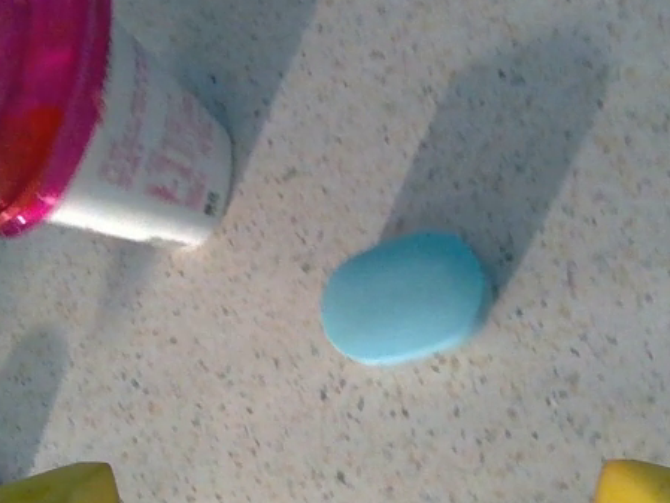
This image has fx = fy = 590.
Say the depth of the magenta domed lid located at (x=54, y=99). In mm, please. Approximately 177mm.
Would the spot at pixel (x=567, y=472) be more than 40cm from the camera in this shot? No
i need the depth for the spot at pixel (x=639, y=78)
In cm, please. The spot at pixel (x=639, y=78) sits about 20cm away.
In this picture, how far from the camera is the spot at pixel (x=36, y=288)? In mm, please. It's about 316mm away.
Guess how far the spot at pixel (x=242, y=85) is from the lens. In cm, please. About 29cm.
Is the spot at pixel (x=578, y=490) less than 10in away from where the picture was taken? Yes
